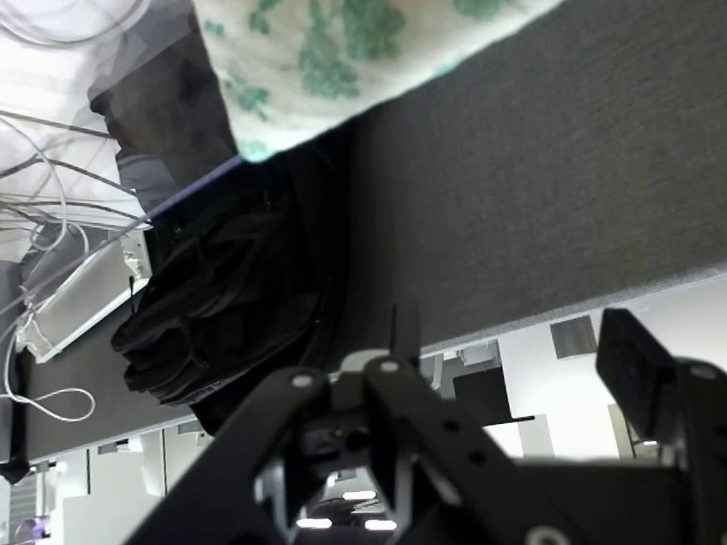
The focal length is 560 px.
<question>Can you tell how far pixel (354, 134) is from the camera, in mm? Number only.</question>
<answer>724</answer>
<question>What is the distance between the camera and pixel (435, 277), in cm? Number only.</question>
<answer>58.6</answer>
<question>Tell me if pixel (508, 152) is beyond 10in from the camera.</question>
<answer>yes</answer>
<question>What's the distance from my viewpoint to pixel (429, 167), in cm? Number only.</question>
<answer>61.4</answer>
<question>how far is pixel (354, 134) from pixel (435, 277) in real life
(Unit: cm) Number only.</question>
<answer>24.6</answer>
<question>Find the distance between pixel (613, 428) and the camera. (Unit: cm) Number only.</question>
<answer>301.8</answer>
